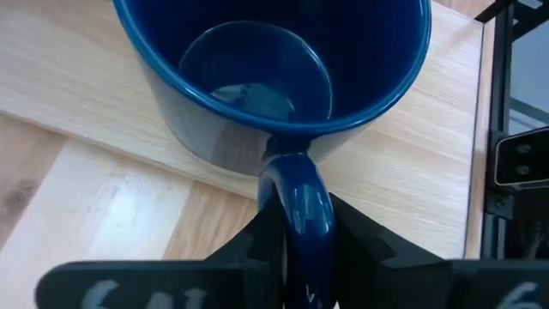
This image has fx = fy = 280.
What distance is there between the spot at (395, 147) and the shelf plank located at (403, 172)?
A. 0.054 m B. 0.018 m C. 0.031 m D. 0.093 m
B
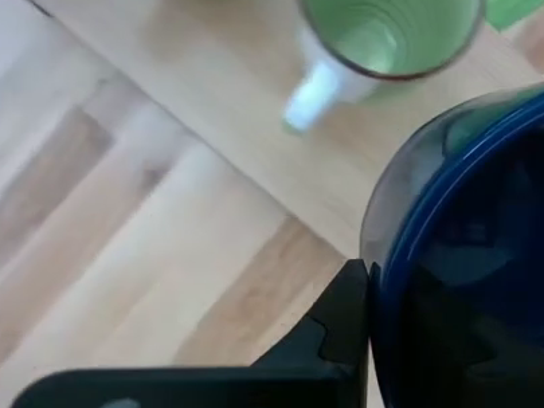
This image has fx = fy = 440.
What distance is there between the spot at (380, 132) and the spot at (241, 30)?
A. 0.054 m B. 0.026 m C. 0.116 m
C
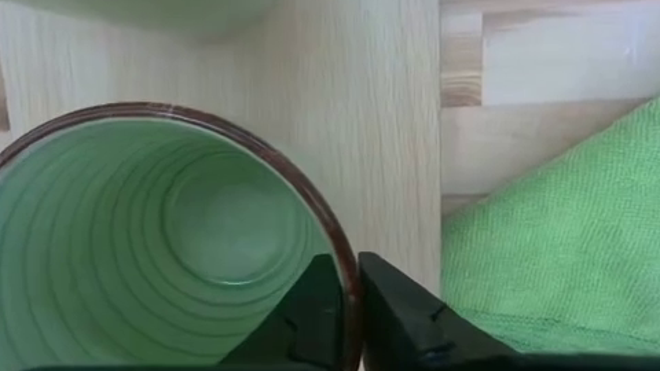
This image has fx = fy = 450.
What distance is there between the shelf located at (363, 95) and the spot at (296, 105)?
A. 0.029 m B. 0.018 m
A
